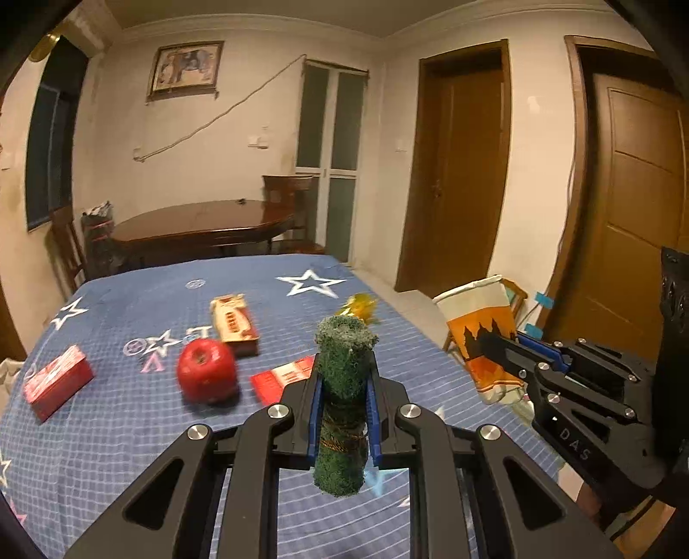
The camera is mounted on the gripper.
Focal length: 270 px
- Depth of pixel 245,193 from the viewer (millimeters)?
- about 1960 mm
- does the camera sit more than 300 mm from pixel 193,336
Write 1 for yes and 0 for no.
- 1
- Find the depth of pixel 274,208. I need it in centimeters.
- about 153.3 cm
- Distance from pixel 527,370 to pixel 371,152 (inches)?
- about 101.4 in
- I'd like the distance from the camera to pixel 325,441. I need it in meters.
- about 0.098 m
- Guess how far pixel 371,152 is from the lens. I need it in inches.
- about 89.4 in
